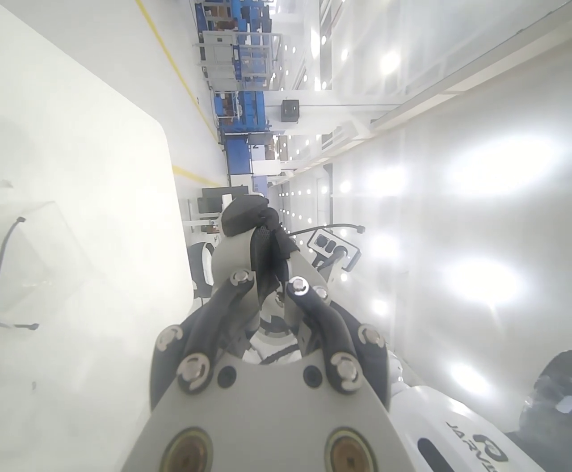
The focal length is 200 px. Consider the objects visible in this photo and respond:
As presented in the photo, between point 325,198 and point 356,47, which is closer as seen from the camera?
point 356,47

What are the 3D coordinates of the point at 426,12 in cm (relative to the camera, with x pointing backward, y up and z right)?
(-371.8, 413.7, 283.0)

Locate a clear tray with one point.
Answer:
(52, 250)

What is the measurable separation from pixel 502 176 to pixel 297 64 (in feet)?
17.49

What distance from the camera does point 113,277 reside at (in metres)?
0.34

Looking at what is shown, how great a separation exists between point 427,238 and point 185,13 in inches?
240.29

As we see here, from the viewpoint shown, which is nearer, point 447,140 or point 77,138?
point 77,138

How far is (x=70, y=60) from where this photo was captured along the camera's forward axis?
0.29 m

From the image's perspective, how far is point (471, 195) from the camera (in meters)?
3.36

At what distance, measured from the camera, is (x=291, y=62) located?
542.8 centimetres

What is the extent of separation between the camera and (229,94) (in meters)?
5.19

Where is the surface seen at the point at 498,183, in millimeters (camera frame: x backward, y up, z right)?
(-3079, 779, 3438)

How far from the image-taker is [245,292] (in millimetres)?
89

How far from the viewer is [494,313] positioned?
3.09 meters

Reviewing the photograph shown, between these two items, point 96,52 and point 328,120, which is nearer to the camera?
point 96,52

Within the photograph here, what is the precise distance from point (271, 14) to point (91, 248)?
701.2 cm

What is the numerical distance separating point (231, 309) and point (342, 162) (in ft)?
22.68

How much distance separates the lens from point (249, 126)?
5515 mm
